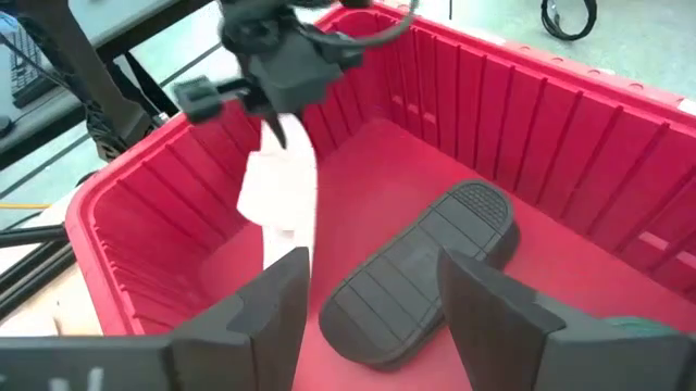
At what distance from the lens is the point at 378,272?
1.199 ft

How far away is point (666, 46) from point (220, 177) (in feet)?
7.068

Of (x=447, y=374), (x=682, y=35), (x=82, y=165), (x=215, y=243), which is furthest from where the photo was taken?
(x=82, y=165)

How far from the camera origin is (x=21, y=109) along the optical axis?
82.4 centimetres

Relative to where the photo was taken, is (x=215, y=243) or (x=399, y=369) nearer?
(x=399, y=369)

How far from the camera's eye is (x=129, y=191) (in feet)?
1.311

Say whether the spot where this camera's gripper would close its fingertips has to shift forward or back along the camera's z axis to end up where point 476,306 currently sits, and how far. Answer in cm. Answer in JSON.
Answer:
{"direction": "back", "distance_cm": 2.7}

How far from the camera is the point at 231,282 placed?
0.501 m

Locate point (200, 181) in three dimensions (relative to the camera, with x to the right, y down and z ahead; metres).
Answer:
(-0.186, -0.020, 0.453)

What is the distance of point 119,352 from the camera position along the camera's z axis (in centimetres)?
3.4

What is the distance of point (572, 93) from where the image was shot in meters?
0.301

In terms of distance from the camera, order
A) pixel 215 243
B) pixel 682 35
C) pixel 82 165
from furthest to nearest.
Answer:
pixel 82 165 → pixel 682 35 → pixel 215 243

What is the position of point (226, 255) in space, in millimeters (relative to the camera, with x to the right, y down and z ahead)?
(-178, 88, 529)

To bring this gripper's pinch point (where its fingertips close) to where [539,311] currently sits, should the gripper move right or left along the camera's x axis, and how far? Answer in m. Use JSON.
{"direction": "right", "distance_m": 0.026}

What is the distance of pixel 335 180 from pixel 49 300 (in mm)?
513

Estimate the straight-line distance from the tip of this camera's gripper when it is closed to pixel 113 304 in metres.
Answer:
0.277

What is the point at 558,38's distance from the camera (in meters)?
1.809

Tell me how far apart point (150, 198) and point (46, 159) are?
2553 mm

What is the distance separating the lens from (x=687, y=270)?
12.97 inches

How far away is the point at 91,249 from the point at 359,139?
1.307 ft

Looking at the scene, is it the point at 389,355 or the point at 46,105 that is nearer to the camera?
the point at 389,355

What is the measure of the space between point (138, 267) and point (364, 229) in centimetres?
27.8

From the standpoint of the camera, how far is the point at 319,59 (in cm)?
29.2

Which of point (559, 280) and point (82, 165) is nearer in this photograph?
point (559, 280)

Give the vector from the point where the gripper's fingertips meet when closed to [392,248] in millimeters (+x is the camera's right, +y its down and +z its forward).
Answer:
(39, 34, 260)

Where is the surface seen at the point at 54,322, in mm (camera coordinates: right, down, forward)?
(-455, 196, 547)

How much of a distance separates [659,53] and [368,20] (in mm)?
1906
